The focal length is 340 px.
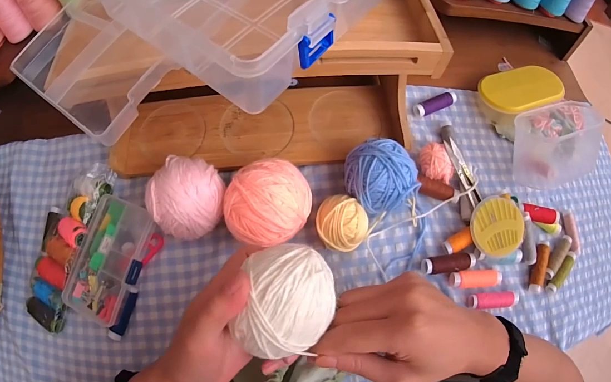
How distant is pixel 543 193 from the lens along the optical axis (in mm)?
361

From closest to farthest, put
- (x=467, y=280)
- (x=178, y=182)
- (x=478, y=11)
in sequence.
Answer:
1. (x=178, y=182)
2. (x=467, y=280)
3. (x=478, y=11)

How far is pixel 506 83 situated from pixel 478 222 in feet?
0.623

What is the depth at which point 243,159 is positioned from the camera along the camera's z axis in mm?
351

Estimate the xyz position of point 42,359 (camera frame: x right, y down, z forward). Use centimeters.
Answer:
(-30.0, 20.4, 27.5)

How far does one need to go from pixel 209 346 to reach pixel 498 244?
0.951 feet

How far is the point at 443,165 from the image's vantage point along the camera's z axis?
341mm

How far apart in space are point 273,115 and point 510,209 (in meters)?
0.281

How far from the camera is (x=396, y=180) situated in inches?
11.75

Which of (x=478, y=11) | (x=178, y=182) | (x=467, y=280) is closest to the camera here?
(x=178, y=182)

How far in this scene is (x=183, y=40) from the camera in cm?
22.5

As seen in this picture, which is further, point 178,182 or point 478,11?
point 478,11

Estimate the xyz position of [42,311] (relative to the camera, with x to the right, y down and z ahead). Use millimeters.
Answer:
(-279, 135, 271)

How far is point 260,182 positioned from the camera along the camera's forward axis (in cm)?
28.3

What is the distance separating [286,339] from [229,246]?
0.522 feet

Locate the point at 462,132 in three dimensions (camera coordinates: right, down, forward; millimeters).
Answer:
(196, -69, 388)

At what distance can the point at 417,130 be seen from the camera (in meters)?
0.380

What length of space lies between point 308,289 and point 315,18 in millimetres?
147

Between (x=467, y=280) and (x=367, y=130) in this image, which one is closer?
(x=467, y=280)

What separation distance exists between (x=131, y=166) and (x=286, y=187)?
0.186m

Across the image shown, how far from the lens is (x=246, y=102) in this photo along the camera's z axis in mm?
180

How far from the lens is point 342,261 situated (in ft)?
1.099
